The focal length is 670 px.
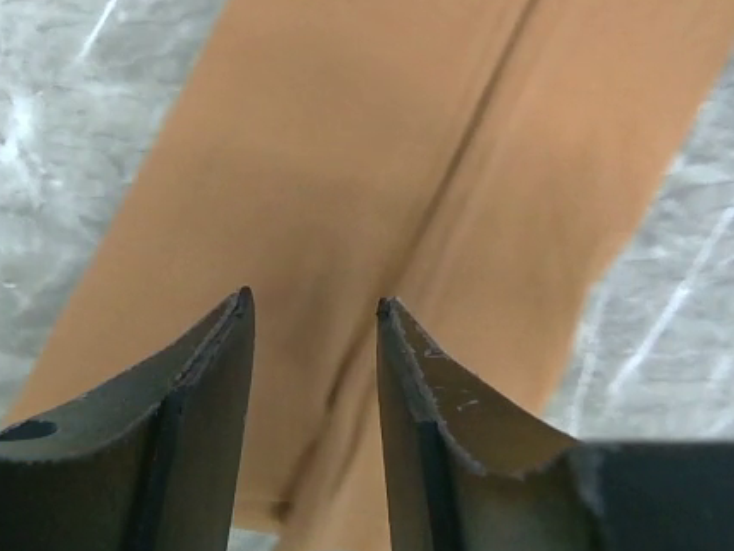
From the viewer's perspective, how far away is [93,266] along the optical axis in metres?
0.204

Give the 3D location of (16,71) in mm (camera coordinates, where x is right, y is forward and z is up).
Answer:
(-99, 181, 58)

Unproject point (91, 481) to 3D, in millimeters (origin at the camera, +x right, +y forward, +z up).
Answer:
(-23, 56, -17)

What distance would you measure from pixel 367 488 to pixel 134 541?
20.8 cm

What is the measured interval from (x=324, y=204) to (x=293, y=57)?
50 mm

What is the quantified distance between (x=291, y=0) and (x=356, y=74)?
32mm

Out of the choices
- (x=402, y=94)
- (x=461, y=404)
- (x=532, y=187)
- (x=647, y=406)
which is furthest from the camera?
(x=647, y=406)

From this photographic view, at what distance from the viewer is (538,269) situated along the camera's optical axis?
0.888 ft

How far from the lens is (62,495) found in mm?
50

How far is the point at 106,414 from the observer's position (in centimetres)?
8.1

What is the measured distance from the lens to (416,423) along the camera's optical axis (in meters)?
0.082

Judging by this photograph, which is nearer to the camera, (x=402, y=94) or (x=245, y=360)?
(x=245, y=360)

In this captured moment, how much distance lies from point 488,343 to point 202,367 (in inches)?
7.32

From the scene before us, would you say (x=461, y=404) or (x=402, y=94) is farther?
(x=402, y=94)

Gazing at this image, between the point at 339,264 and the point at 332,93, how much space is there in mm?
59

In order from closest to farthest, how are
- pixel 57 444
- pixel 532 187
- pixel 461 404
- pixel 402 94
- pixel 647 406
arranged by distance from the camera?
pixel 57 444, pixel 461 404, pixel 402 94, pixel 532 187, pixel 647 406

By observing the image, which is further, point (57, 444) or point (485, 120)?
point (485, 120)

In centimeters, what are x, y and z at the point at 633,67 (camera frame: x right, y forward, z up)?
(10.5, 26.2, 8.2)

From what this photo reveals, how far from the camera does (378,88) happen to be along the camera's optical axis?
0.734 feet

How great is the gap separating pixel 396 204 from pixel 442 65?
5.1 cm

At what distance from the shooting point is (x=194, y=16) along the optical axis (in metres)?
0.195

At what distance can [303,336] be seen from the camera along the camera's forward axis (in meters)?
0.237

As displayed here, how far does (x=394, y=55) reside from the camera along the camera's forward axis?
22.3 centimetres
